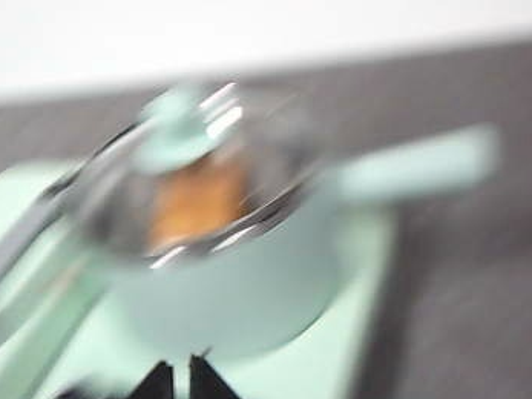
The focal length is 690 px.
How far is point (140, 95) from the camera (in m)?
0.872
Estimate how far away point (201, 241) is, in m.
0.349
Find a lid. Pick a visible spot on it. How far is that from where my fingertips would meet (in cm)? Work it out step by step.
Where the fingertips would meet: pixel (183, 383), depth ≈ 12.3 cm
Lid: pixel (212, 169), depth ≈ 40.7 cm
Ahead = object depth - fingertip depth = 40.7 - 12.3 = 28.4 cm
Right of the fingertips ≈ 1.9 cm
Down from the fingertips ≈ -5.8 cm
Total distance = √(ahead² + right² + down²) = √(28.4² + 1.9² + (-5.8)²) = 29.0 cm
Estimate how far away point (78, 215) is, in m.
0.416
